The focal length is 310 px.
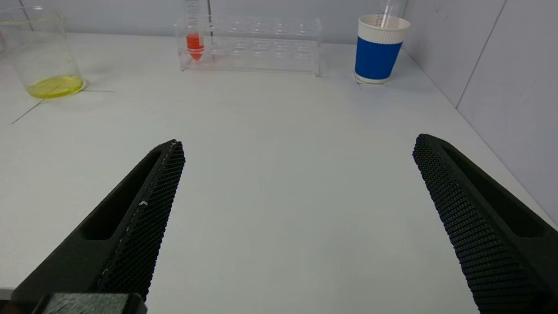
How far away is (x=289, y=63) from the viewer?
1.737 feet

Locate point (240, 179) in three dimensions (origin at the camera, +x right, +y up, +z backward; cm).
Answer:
(-3.9, -2.4, -31.2)

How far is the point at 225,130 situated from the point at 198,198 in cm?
11.6

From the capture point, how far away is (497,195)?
0.089 m

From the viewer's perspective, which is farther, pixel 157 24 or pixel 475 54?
pixel 157 24

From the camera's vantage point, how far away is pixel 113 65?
52.5 cm

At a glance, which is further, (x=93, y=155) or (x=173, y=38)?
(x=173, y=38)

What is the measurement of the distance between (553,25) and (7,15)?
64.8 centimetres

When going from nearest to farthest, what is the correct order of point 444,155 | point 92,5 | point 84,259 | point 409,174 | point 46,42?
point 84,259 < point 444,155 < point 409,174 < point 46,42 < point 92,5

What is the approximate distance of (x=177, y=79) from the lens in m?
0.489

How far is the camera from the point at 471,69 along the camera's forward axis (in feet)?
1.382

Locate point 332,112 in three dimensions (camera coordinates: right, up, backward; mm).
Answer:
(75, 62, -427)

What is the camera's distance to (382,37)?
0.452m

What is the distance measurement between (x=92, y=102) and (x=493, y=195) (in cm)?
47.2

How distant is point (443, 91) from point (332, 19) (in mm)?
289

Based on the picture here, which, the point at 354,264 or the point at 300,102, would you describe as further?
the point at 300,102

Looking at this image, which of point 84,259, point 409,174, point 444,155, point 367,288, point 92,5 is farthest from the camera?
point 92,5

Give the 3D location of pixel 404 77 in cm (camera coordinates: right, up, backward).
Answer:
(21.7, 13.8, -53.1)

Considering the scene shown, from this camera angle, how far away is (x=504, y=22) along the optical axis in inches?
14.27

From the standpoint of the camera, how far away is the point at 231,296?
0.216 m

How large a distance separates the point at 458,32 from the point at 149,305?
0.519 m

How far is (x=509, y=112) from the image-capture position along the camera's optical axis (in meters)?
0.349

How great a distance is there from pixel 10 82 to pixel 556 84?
699mm
